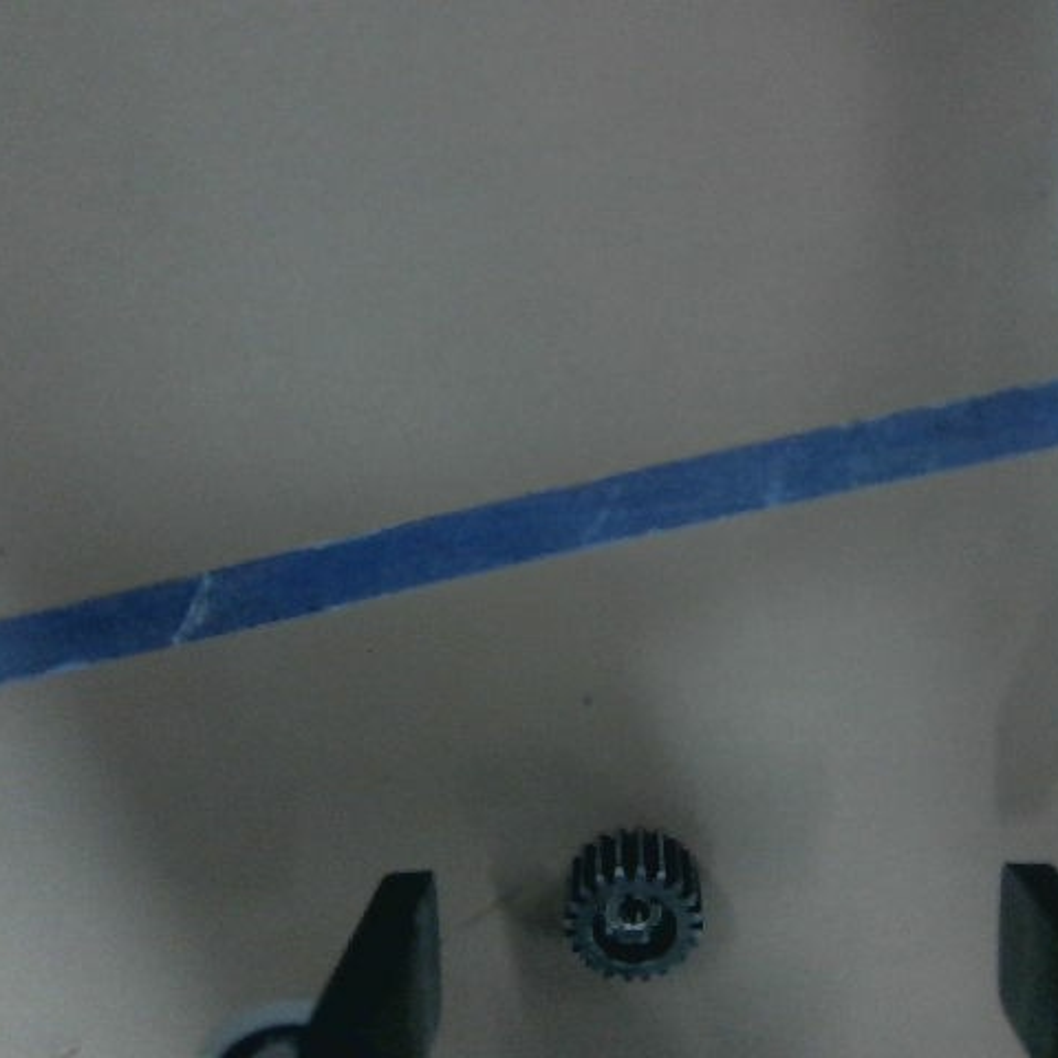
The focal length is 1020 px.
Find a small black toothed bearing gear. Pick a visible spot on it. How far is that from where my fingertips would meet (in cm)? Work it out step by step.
Where the fingertips would meet: pixel (713, 899), depth: about 16.0 cm
Small black toothed bearing gear: pixel (635, 887), depth: about 16.0 cm
Forward = object depth - fingertip depth = 16.0 - 16.0 = 0.0 cm
Right of the fingertips: about -1.2 cm
Down from the fingertips: about -0.2 cm
Total distance = sqrt(forward^2 + right^2 + down^2) = sqrt(0.0^2 + (-1.2)^2 + (-0.2)^2) = 1.2 cm
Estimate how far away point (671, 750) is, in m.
0.16
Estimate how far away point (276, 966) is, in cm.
17.2
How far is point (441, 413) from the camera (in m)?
0.14
